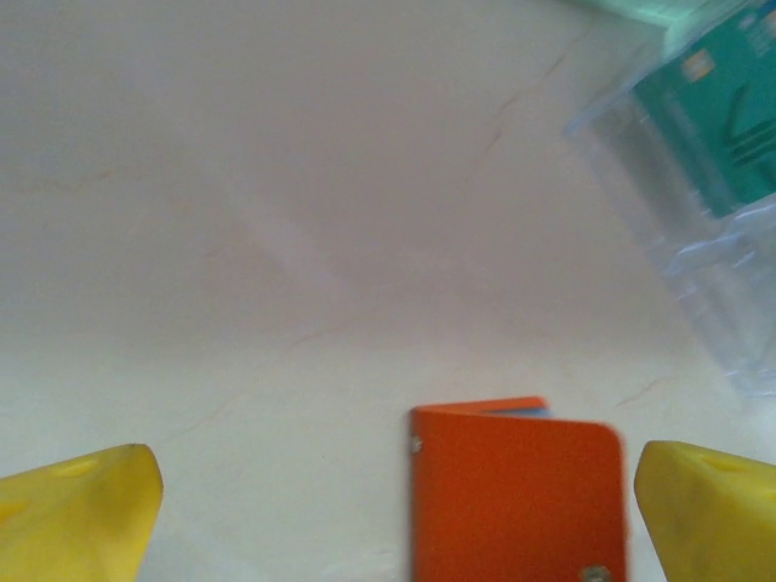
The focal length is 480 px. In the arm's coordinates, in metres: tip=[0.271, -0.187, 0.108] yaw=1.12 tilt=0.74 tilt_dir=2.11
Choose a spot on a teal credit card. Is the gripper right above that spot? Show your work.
Teal credit card: pixel (709, 100)
Where the gripper would land: (287, 419)
Offset right in the image: about 0.185 m
Offset up in the image: about 0.142 m
Image right, in the arm's axes = (cos(yaw), sin(yaw)) = (cos(1.12), sin(1.12)) = (0.436, 0.900)
Image up, in the arm's axes = (-sin(yaw), cos(yaw)) = (-0.900, 0.436)
Move = offset right * image right + offset up * image up = 0.185 * (0.436, 0.900) + 0.142 * (-0.900, 0.436) = (-0.047, 0.228) m
Goal = tip + move = (0.271, -0.187) + (-0.047, 0.228) = (0.224, 0.041) m
Length of the move = sqrt((-0.047)^2 + 0.228^2) = 0.233 m
Lined up (within 0.02 m)? 0.233 >= 0.02, so no
